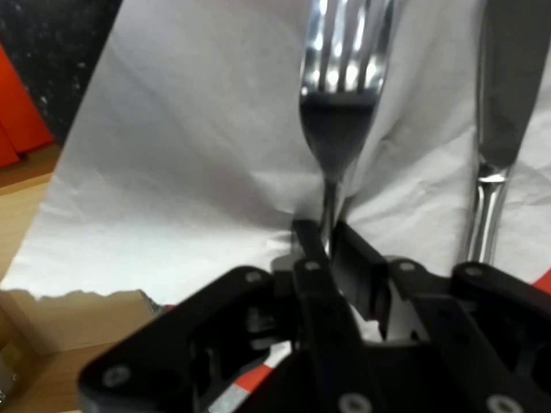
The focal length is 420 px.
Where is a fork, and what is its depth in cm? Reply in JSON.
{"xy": [344, 66], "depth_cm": 13.7}
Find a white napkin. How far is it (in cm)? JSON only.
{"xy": [186, 179], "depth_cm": 16.3}
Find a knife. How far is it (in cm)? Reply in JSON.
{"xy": [517, 27], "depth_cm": 12.9}
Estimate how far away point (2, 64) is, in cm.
29.9
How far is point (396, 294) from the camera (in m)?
0.112
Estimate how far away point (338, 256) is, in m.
0.166
